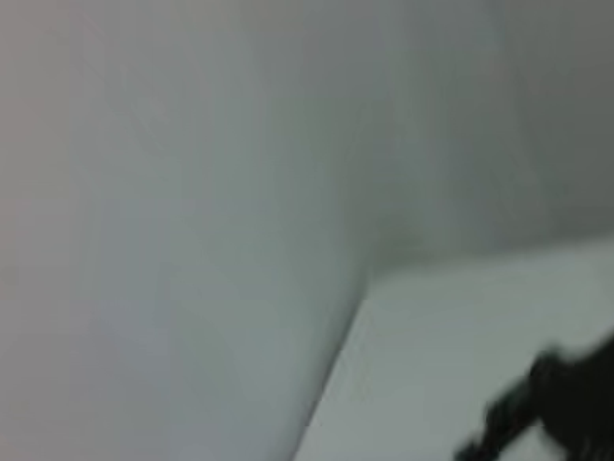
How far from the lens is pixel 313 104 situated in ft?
2.525

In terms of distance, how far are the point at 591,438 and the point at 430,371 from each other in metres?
0.264

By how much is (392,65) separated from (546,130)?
0.313 m

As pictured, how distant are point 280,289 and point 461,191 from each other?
358 millimetres

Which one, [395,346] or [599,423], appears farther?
[395,346]

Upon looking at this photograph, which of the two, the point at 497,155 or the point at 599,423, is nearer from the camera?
the point at 599,423

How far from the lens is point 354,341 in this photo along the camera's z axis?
75.7cm

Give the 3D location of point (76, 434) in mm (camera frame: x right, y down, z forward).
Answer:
(-120, 107, 508)

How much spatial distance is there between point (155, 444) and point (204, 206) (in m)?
0.160

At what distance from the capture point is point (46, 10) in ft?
1.719

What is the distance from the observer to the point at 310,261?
747 millimetres

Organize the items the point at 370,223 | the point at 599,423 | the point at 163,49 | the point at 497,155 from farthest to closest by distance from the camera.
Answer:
the point at 497,155, the point at 370,223, the point at 163,49, the point at 599,423

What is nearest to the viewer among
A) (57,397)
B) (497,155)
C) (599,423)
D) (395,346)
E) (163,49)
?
(599,423)

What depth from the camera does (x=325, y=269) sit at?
2.518 ft

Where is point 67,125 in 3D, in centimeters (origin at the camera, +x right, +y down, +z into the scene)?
(-12.7, -5.6, 52.8)

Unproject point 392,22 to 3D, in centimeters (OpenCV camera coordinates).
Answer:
(8.0, -19.4, 90.8)

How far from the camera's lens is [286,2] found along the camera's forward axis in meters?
0.750

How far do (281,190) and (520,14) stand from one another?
0.470 meters

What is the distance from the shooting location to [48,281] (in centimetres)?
50.6

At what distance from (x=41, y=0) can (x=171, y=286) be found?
0.589 ft

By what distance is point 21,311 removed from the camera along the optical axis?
487 mm

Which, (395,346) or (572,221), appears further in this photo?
(572,221)

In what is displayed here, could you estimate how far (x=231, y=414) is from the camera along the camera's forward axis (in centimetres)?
63.1
